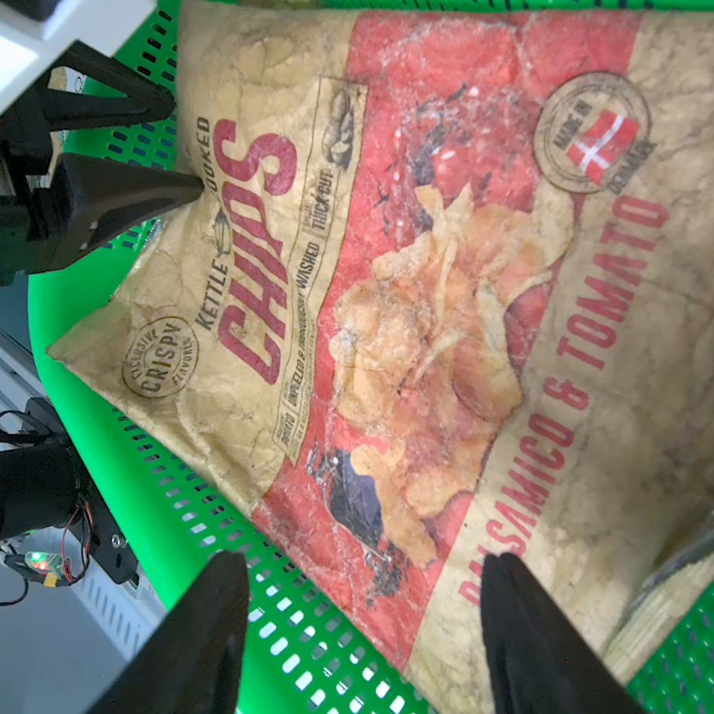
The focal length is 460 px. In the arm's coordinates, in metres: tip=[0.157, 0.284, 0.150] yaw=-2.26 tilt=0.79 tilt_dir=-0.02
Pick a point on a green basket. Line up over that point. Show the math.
Green basket: pixel (319, 680)
Spot straight below the gripper: (478, 500)
Error right in the picture ≈ -0.056 m
Error up in the picture ≈ -0.064 m
Picture right, in the arm's axes = (cos(yaw), sin(yaw)) = (cos(-2.26), sin(-2.26)) = (-0.636, -0.772)
Picture up, in the arm's axes = (-sin(yaw), cos(yaw)) = (0.772, -0.636)
Move = error right · picture right + error up · picture up = -0.056 · (-0.636, -0.772) + (-0.064) · (0.772, -0.636) = (-0.014, 0.084) m
Goal = tip + move = (0.157, 0.284) + (-0.014, 0.084) = (0.143, 0.368) m
Length of the move = √((-0.014)² + 0.084²) = 0.085 m
Already lined up (within 0.02 m)? 0.085 ≥ 0.02, so no
